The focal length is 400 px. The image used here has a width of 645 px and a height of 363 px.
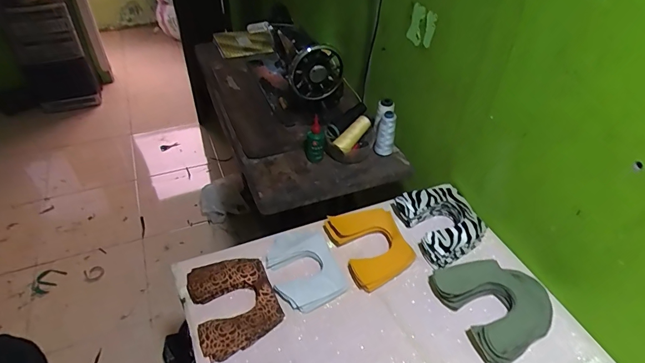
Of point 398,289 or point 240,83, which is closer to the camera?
point 398,289

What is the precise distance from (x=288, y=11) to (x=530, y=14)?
657mm

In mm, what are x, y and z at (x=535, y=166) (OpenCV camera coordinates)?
(367, -25, 687)

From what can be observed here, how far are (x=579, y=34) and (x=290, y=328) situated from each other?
2.034 feet

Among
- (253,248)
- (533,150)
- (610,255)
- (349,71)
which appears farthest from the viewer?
(349,71)

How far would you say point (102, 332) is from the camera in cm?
147.9

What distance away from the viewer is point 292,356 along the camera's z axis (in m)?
0.629

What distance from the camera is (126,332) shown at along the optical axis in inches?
57.30

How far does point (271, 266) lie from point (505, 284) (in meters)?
0.414

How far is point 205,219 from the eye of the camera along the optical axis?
184.8 cm

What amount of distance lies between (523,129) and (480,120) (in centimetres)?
11.9

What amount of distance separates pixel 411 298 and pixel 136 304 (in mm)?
1245

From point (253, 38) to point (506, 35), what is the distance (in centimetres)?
98.3

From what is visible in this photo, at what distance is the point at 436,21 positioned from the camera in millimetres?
875

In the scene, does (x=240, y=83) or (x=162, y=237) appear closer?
(x=240, y=83)

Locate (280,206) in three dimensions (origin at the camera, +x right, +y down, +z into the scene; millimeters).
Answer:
(-91, 53, 864)

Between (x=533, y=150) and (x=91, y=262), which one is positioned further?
(x=91, y=262)

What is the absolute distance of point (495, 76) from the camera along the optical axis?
2.476 ft

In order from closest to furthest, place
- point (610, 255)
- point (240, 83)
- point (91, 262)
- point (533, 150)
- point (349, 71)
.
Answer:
point (610, 255) → point (533, 150) → point (240, 83) → point (349, 71) → point (91, 262)

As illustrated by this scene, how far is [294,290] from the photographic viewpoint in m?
0.710

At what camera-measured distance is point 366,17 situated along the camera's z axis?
3.983 ft

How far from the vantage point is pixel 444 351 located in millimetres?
637

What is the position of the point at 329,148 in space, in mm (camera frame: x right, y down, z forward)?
(17, -80, 970)
